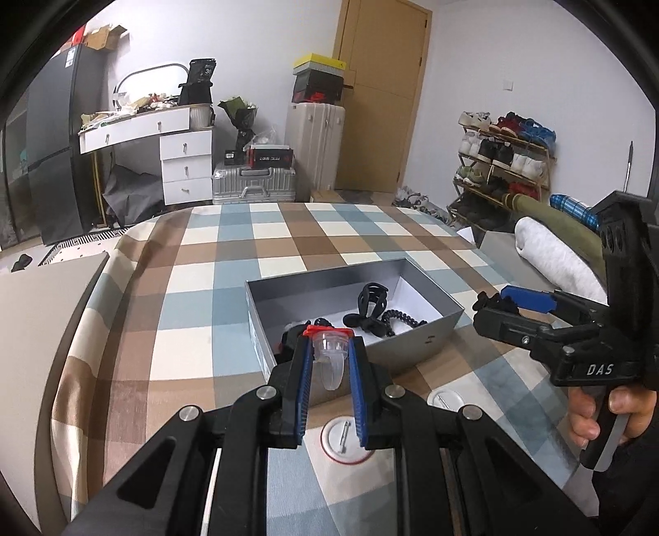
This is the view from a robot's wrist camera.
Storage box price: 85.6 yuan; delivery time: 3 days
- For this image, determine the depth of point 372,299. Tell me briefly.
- The camera depth at point 372,299 is 0.254 metres.
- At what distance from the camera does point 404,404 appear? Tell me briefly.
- Looking through the camera, point 404,404 is about 0.071 metres away.
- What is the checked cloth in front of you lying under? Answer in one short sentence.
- The checked cloth is under the open grey box.
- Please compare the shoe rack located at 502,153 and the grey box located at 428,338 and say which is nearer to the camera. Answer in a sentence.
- In the depth comparison of the shoe rack located at 502,153 and the grey box located at 428,338, the closer one is the grey box.
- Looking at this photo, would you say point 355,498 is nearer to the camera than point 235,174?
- yep
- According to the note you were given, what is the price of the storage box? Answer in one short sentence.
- The storage box costs 85.6 yuan.
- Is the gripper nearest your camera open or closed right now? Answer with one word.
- Closed
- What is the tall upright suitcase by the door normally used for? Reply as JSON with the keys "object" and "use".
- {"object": "suitcase", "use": "carrying clothes and belongings when travelling"}
